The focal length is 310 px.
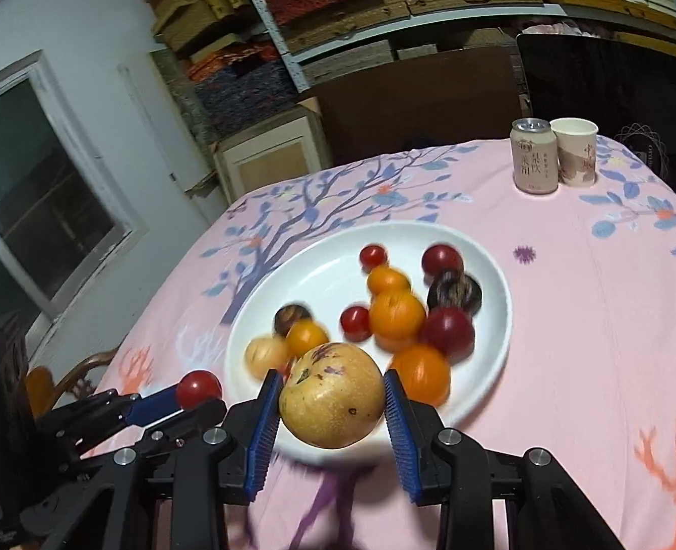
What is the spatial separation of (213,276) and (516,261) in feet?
1.41

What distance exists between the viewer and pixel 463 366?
0.21 metres

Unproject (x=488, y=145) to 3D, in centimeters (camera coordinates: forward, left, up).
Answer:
(47.4, -26.7, 23.6)

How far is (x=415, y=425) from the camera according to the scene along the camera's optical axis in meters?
0.08

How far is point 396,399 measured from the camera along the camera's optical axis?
94 millimetres

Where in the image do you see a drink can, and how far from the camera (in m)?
[535, 163], 0.313 m

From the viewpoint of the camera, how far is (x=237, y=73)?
1311 mm

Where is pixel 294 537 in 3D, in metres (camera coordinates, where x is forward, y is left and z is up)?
(0.159, 0.030, -0.184)

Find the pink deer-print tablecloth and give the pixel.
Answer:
[609, 309]

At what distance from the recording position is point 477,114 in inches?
39.76

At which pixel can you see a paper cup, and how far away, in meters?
[575, 150], 0.285 meters

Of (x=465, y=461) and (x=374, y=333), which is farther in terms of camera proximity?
(x=374, y=333)

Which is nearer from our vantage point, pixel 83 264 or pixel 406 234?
pixel 406 234

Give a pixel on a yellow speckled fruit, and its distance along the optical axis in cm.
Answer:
[332, 402], 9.2 cm

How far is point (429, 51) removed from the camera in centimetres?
96.5

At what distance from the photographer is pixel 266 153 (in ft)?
4.51

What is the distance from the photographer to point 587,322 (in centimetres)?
19.4

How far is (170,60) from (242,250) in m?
1.53

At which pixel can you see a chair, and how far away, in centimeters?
[75, 375], 62.8 centimeters

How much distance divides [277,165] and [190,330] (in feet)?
3.82

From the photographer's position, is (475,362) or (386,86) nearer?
(475,362)

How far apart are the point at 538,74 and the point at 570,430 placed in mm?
1149
